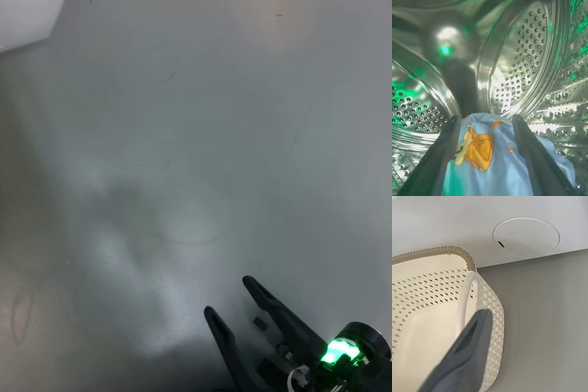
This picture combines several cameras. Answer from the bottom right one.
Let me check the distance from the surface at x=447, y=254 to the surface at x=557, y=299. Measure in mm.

190 mm

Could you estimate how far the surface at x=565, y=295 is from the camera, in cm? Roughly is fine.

44 cm

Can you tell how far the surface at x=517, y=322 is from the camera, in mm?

467 mm

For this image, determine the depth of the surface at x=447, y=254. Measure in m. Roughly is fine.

0.43 m

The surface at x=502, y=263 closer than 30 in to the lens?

yes

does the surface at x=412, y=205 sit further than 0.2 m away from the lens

yes

